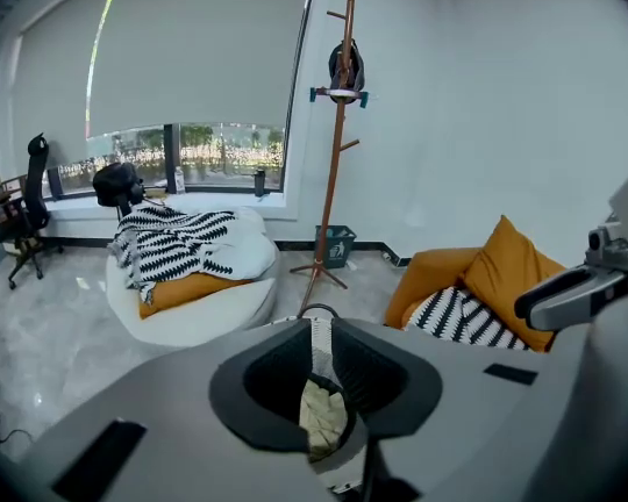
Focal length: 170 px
- Quick one: the spot at <306, 205> nearer the lens than the spot at <313, 248>?
- Yes
- How far do you reckon the spot at <457, 119> is from the spot at <313, 248> (cm)?
- 145.0 centimeters
- Which of these two is further from the camera: the spot at <452, 275>, the spot at <400, 207>?
- The spot at <400, 207>
